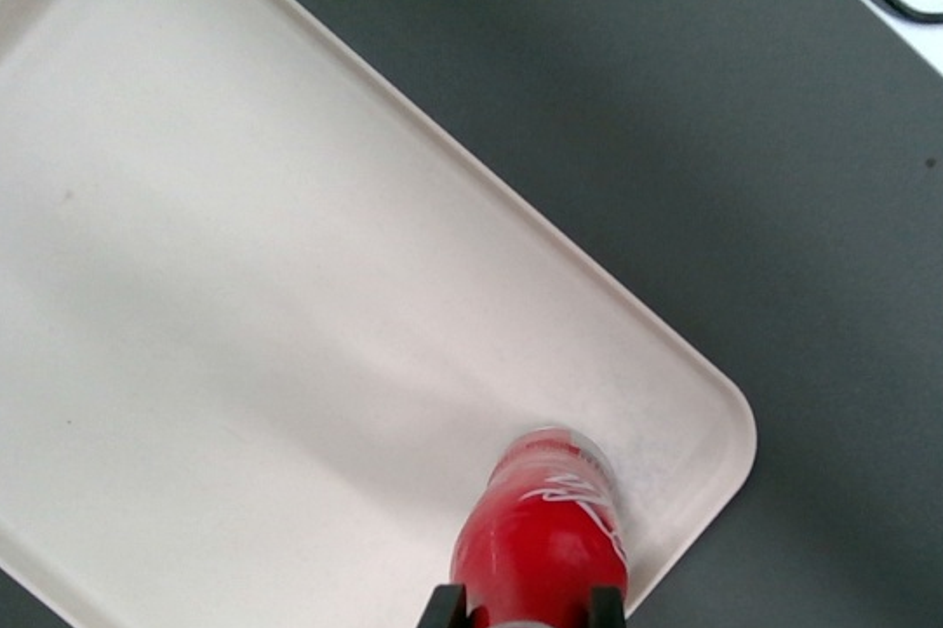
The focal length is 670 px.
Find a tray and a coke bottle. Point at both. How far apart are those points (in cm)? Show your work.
Tray: pixel (240, 322), depth ≈ 29.8 cm
Coke bottle: pixel (547, 529), depth ≈ 16.1 cm
Offset in the image plane ≈ 15.4 cm
Depth offset = 29.8 − 16.1 = 13.7 cm
Straight-line distance = √(offset in the image plane² + depth offset²) = √(15.4² + 13.7²) = 20.6 cm
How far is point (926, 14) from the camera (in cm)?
31.5
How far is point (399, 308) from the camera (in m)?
0.301
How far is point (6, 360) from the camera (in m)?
0.294
